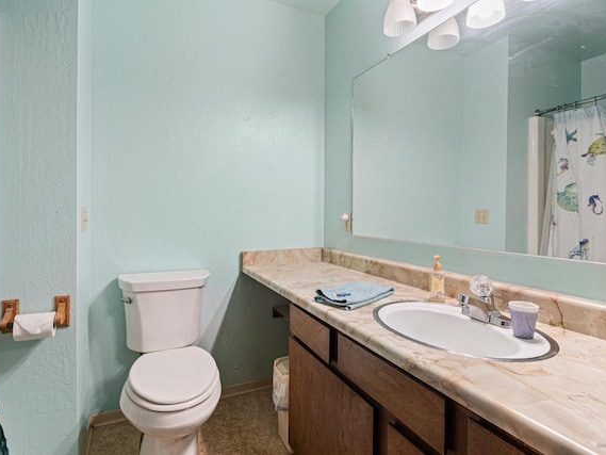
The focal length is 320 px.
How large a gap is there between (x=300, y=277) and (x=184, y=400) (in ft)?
2.39

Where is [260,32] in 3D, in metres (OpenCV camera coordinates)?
(-0.27, -1.23, 2.00)

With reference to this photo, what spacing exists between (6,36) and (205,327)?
1.59 m

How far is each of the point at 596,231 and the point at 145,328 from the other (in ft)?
5.96

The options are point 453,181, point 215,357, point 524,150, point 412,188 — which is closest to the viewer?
point 524,150

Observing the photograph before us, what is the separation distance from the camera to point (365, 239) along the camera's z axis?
185 cm

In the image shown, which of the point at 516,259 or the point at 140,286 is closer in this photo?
the point at 516,259

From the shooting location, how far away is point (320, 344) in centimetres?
113

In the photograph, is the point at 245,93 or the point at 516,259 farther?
the point at 245,93

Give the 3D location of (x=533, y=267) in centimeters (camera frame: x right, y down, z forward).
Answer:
(76, 13, 107)

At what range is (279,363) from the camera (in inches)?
61.8

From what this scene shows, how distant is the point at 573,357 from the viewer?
753 mm

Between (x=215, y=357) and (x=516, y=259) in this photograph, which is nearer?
(x=516, y=259)

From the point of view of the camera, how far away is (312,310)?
1135mm

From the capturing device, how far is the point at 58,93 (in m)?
1.18

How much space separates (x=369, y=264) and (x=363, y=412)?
35.3 inches

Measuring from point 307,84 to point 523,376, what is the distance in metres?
2.02

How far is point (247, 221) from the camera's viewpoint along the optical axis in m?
1.99

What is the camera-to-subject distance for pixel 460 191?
135 cm

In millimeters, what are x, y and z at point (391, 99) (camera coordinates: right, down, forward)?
(478, -694, 1734)

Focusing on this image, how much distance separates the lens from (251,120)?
1.98 m

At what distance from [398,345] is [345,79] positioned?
173 centimetres

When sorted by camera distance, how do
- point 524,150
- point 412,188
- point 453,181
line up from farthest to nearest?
1. point 412,188
2. point 453,181
3. point 524,150
